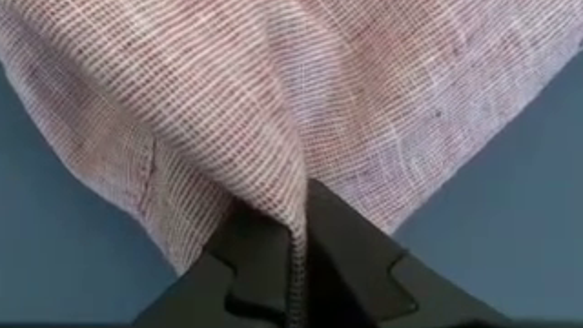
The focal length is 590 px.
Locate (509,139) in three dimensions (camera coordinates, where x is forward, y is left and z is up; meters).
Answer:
(0.168, -0.059, 0.007)

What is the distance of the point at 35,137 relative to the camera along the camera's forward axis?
0.447 ft

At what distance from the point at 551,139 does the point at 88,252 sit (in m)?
0.126

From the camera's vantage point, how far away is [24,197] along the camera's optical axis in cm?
13.4

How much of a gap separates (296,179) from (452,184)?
0.080 meters

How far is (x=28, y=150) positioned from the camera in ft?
0.444

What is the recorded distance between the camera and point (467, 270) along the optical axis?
16.0cm

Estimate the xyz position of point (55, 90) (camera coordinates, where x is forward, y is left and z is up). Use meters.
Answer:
(0.117, 0.049, 0.015)

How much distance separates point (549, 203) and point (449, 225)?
2.9 cm

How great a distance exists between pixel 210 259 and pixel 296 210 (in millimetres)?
20

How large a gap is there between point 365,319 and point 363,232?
0.020 metres

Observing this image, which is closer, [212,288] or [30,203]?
[212,288]

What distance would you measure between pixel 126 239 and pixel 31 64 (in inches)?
1.85

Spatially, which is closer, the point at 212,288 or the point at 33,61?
the point at 212,288

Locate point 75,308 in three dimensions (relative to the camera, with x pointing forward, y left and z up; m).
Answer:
(0.134, 0.050, -0.033)

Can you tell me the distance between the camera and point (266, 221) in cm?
8.5

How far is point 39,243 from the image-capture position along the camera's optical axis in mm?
133

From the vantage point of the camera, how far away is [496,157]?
0.167m

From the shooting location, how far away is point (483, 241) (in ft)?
0.528

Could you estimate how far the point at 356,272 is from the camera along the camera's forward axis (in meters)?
0.072
